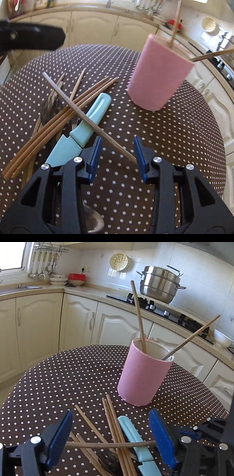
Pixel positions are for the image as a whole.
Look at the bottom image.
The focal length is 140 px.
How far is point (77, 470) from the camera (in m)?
0.15
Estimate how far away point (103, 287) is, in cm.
138.6
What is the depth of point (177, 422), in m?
0.26
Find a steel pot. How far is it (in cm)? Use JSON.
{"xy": [161, 283], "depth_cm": 74.6}
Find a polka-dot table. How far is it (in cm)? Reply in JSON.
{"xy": [63, 372], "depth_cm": 29.9}
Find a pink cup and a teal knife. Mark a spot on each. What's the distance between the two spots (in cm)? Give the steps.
Pink cup: pixel (144, 374), depth ≈ 22.7 cm
Teal knife: pixel (140, 448), depth ≈ 18.9 cm
Offset in the image plane ≈ 11.5 cm
Depth offset = 22.7 - 18.9 = 3.8 cm
Distance = √(offset in the image plane² + depth offset²) = √(11.5² + 3.8²) = 12.1 cm
